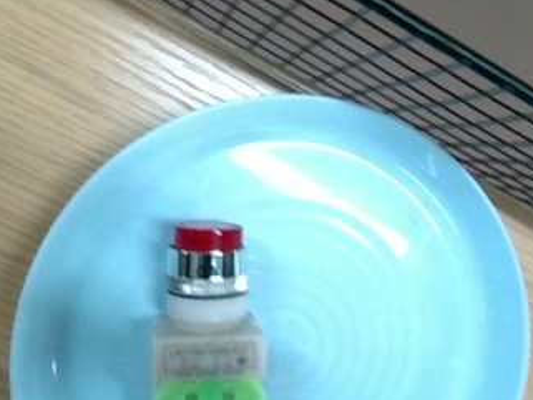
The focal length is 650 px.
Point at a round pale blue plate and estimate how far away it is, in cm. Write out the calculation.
Position in the image: (389, 304)
Endpoints: (12, 345), (527, 345)
Span in pixels = 527 - 12 = 515 px
Actual span: about 18.9 cm
Distance from the camera = focal length * actual span / span in pixels = 650 * 18.9 / 515 = 23.9 cm
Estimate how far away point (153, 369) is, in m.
0.21
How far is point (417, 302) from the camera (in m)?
0.25
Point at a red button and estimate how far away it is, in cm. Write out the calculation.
Position in the image: (193, 236)
Endpoints: (175, 237), (241, 237)
Span in pixels = 241 - 175 = 66 px
Actual span: about 2.2 cm
Distance from the camera = focal length * actual span / span in pixels = 650 * 2.2 / 66 = 21.7 cm
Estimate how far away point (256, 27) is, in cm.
20.6
